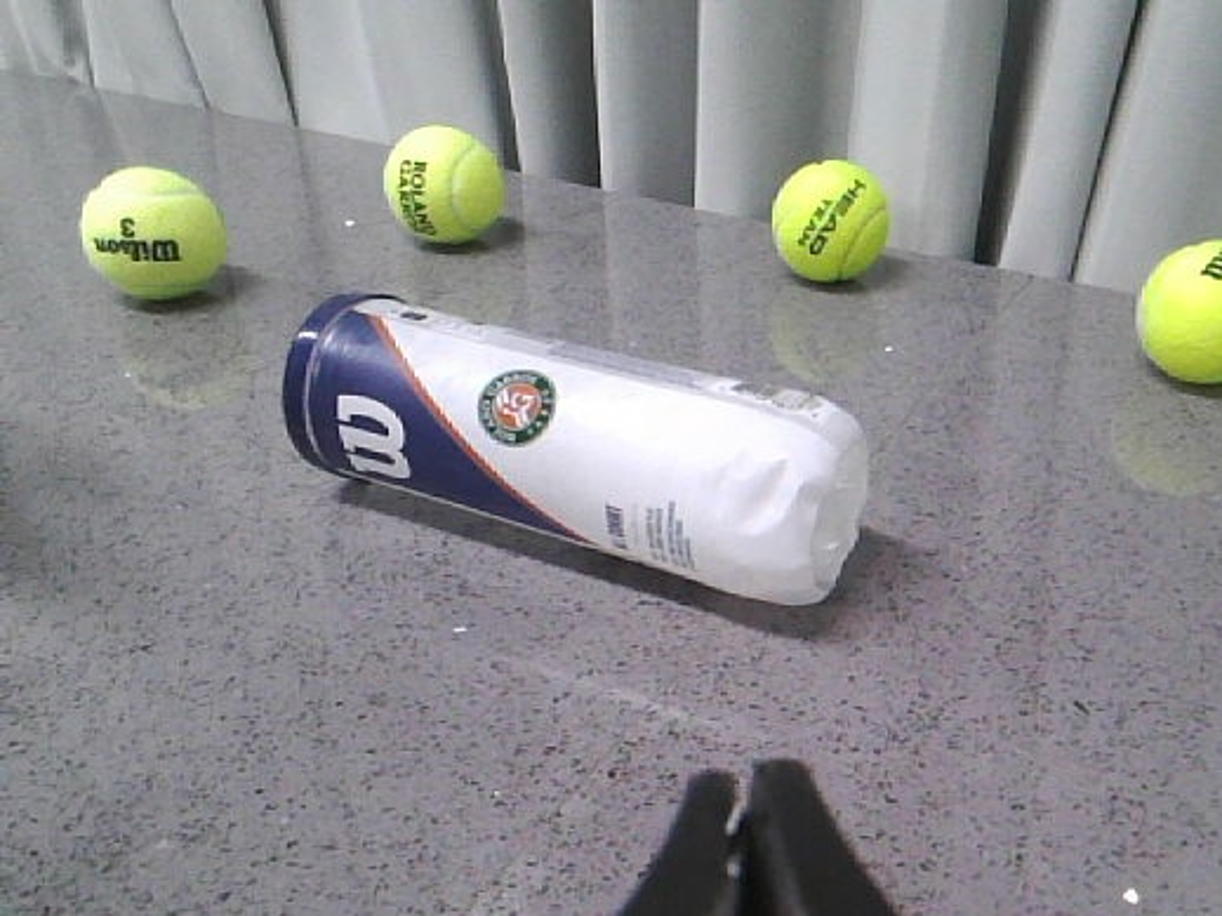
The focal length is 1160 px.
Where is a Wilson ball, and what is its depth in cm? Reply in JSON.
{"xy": [829, 213], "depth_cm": 63.3}
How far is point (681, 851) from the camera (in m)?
0.10
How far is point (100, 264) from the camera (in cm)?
60.3
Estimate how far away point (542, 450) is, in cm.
40.5
